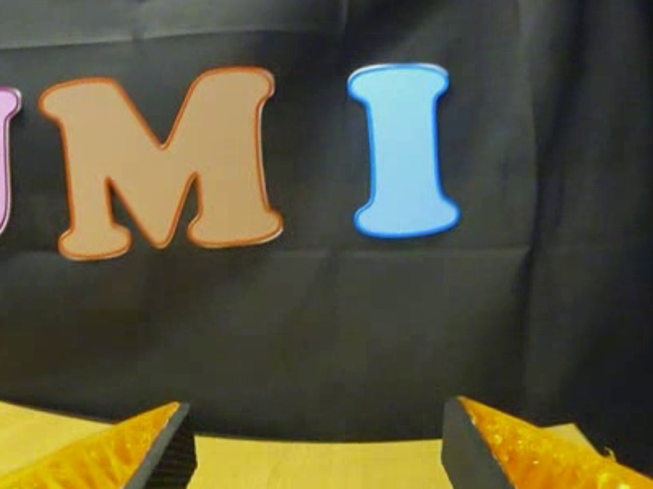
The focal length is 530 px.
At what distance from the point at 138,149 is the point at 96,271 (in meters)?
0.226

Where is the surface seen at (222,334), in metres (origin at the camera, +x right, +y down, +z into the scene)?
(-0.158, 0.157, 0.802)

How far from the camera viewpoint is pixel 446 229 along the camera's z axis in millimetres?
796

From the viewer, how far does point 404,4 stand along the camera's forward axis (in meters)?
0.778

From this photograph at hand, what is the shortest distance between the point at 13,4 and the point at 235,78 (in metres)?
0.451

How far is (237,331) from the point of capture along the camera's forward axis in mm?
802

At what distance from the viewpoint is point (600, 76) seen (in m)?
0.791

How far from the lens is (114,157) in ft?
2.452

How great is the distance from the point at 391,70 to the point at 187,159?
1.134 ft

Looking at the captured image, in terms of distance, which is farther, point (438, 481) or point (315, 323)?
point (315, 323)

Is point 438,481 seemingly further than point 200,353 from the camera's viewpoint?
No

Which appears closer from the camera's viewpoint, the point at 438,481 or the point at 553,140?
the point at 438,481

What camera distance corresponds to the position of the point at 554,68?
0.777 m

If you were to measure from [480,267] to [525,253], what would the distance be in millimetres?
79

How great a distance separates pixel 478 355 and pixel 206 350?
16.77 inches

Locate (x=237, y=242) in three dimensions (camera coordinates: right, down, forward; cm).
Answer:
(-13.1, -0.5, 78.6)

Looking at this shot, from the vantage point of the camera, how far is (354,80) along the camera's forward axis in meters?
0.771

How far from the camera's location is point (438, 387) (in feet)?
2.654

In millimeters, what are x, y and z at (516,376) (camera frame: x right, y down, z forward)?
(312, 247, 816)

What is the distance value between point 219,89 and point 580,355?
759mm

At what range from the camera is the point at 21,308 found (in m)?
0.777
